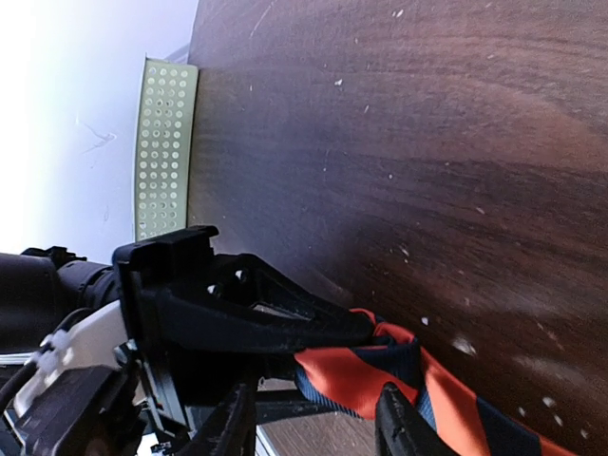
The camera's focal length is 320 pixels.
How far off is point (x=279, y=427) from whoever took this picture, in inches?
About 8.8 in.
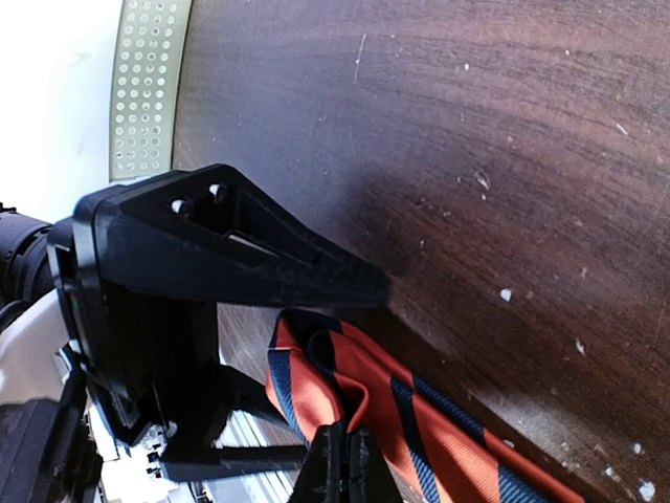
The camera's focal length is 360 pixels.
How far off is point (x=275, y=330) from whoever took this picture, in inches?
About 4.7 in.
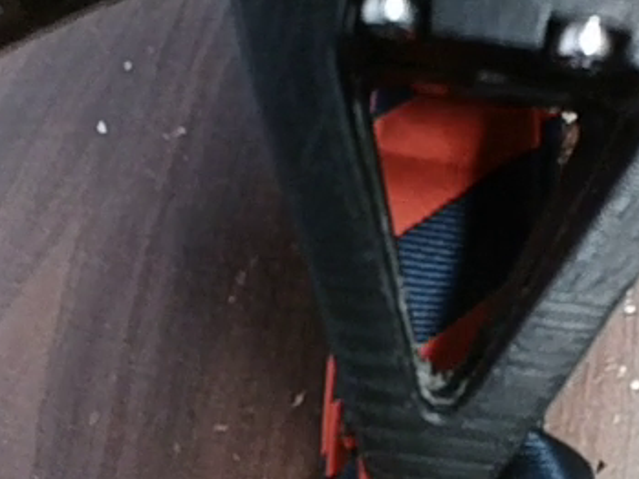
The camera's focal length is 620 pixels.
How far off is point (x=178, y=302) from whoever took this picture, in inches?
About 5.1 in.
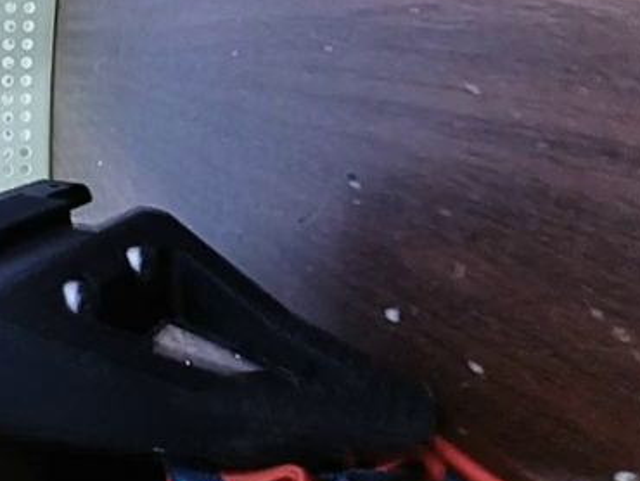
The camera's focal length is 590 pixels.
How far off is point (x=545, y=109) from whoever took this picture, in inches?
About 3.1 in.
